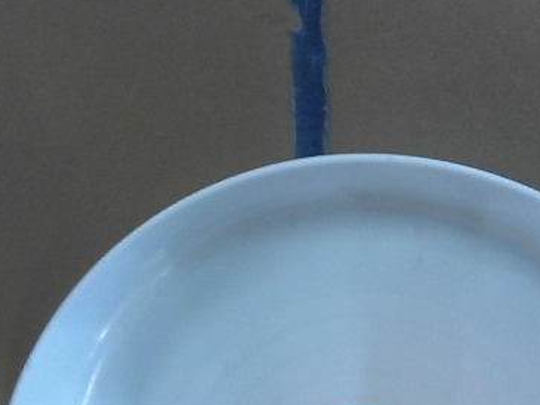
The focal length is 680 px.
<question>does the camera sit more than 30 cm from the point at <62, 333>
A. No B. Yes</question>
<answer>A</answer>
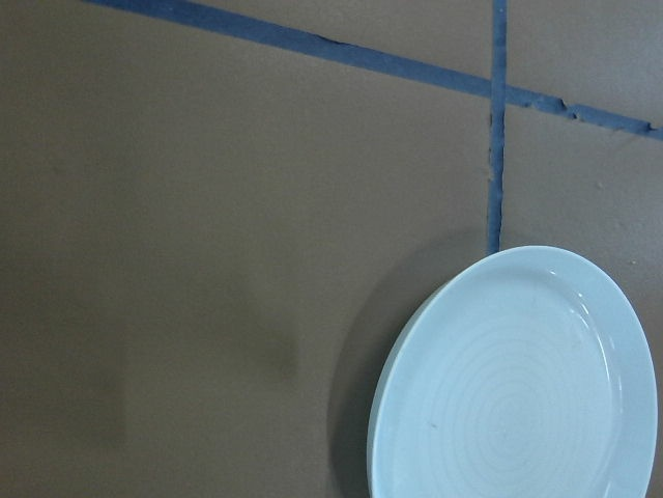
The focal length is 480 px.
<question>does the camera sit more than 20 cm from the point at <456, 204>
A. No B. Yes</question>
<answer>B</answer>
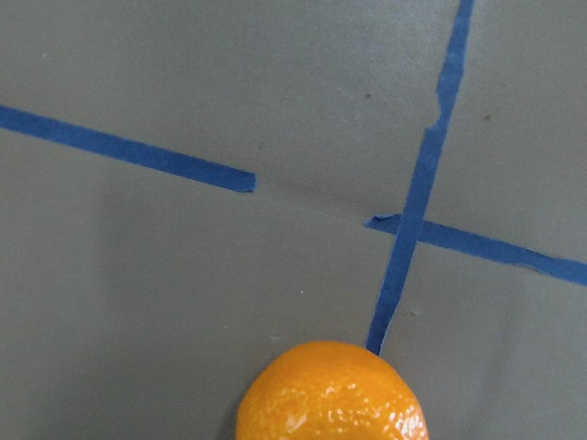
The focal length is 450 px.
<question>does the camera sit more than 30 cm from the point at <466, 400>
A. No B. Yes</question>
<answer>A</answer>
